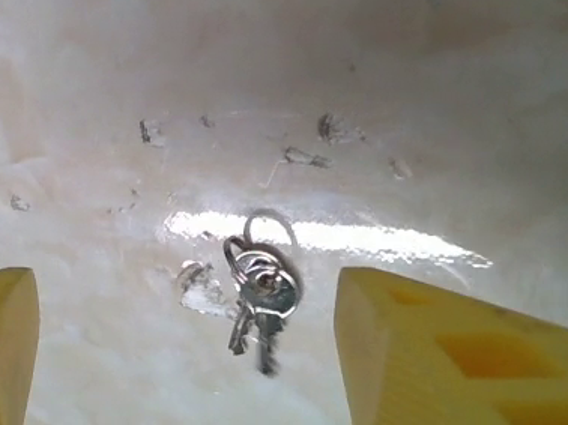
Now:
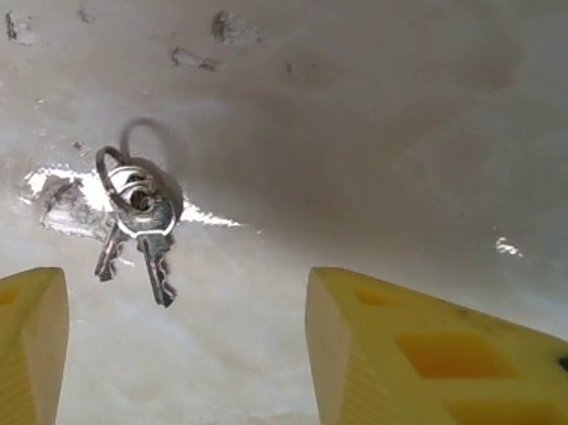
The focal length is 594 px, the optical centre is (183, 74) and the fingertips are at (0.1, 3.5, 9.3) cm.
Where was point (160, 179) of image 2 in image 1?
[282, 262]
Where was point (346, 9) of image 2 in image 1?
[442, 109]
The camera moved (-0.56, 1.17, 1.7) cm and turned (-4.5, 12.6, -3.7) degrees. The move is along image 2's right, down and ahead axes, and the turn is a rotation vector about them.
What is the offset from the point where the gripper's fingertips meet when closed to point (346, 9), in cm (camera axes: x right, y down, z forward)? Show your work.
Same point in image 1: (442, 109)
Lens distortion: small
With the camera's turn undone = (442, 109) rotated by (4.5, -12.6, 3.7) degrees = (297, 73)
Parallax in y = 73 - 9 = 64 px
Pixels from centre = 73 - 74 = -1 px
Depth = (focal length * move down - pixels from centre * move ahead) / parallax = (594 * 1.17 - (-1) * 1.7) / 64 = (694.98 - (-1.7)) / 64 = 696.68 / 64 = 10.9 cm
Right of the camera = (x - centre x) * depth / focal length = (346 - 183) * 10.9 / 594 = 3.0 cm
Down from the camera = (y - centre y) * depth / focal length = (9 - 74) * 10.9 / 594 = -1.2 cm
From the fingertips = (right, down, depth) - fingertips = (3.0, -1.2, 10.9) - (0.1, 3.5, 9.3) = (2.9, -4.7, 1.6) cm
Between the fingers? no
